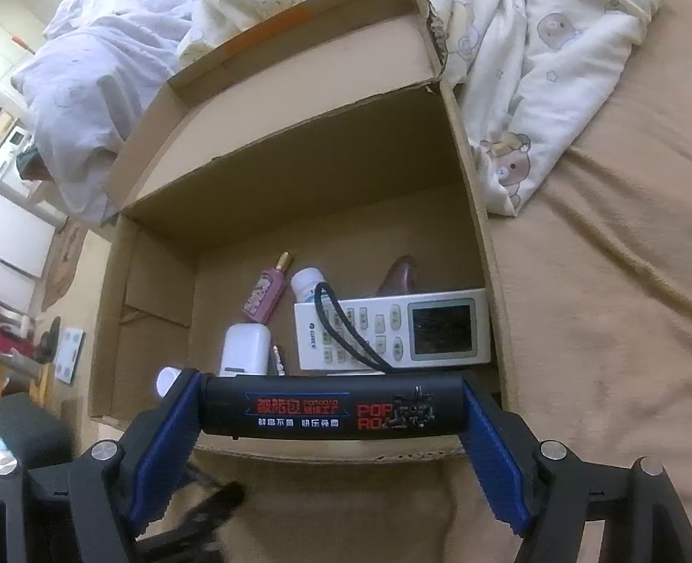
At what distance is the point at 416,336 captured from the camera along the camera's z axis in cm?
21.6

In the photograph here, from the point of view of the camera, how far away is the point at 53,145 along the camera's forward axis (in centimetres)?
40.2

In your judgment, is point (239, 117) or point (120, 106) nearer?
point (239, 117)

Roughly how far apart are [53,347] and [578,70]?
86.76 inches

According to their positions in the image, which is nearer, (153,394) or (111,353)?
(111,353)

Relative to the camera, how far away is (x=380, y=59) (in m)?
0.221

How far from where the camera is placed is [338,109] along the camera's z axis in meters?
0.199

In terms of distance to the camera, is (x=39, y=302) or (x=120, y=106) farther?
(x=39, y=302)

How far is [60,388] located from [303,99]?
180.3 cm

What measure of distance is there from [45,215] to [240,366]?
2.865 meters

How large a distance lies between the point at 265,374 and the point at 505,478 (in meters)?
0.231

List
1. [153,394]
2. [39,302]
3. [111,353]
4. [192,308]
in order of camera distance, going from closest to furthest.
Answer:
[111,353]
[153,394]
[192,308]
[39,302]

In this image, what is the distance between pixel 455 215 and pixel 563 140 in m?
0.107

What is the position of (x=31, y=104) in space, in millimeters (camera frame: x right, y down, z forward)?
(-498, -284, 383)

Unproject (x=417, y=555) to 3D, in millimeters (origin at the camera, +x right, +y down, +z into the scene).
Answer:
(45, 165, 178)

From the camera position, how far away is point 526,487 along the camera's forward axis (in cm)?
6.3

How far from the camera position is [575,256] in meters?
0.217

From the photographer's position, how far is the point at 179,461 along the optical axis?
0.082m

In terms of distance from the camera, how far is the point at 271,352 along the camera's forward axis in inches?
11.29

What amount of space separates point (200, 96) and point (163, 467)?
40.9 cm

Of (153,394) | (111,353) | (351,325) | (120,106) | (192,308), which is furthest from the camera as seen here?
(120,106)

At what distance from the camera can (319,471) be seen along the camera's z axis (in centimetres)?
23.1

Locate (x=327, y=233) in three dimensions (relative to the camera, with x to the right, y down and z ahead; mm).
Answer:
(-15, -39, 303)
